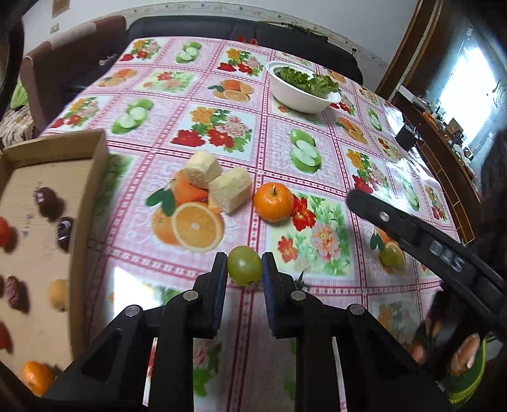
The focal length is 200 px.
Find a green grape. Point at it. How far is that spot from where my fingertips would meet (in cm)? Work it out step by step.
Where the fingertips would meet: at (243, 259), depth ≈ 13.1 cm
Green grape: at (245, 265), depth ≈ 11.6 cm
Ahead = object depth - fingertip depth = 11.6 - 13.1 = -1.5 cm
Right of the fingertips ≈ 0.1 cm
Down from the fingertips ≈ 0.0 cm
Total distance = sqrt(ahead^2 + right^2 + down^2) = sqrt((-1.5)^2 + 0.1^2 + 0.0^2) = 1.5 cm
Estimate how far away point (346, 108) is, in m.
0.38
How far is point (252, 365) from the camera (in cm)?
11.1
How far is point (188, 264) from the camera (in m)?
0.15
